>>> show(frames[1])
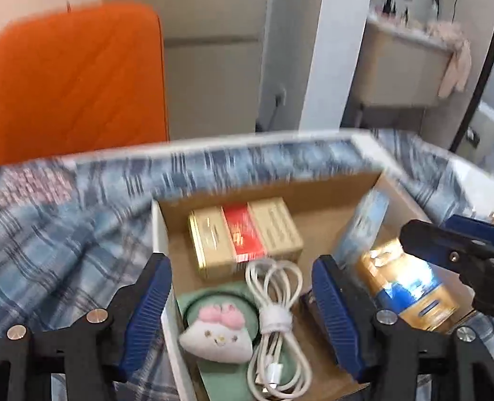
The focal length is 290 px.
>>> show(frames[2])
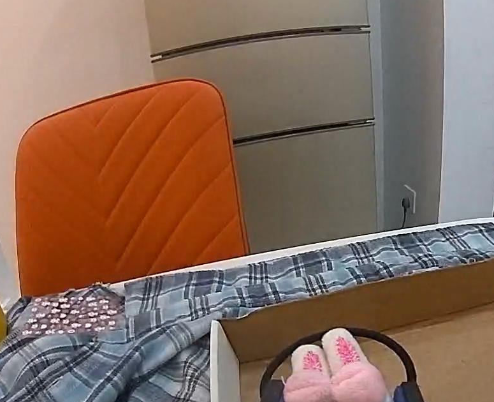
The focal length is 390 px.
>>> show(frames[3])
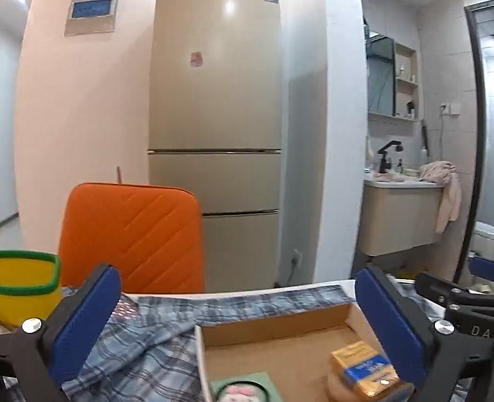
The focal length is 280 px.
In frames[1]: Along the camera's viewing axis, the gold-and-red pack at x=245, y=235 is 0.240 m out.
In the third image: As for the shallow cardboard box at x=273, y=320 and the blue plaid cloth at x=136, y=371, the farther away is the shallow cardboard box.
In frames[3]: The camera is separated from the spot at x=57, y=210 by 1.379 m.
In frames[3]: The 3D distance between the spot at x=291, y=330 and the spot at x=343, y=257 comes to 1.113 m.
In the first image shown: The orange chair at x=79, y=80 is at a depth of 0.358 m.
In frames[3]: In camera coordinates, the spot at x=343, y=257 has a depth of 1.394 m.
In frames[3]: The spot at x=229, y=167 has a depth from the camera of 1.066 m.
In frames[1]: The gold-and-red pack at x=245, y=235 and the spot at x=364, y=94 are 1.325 m apart.
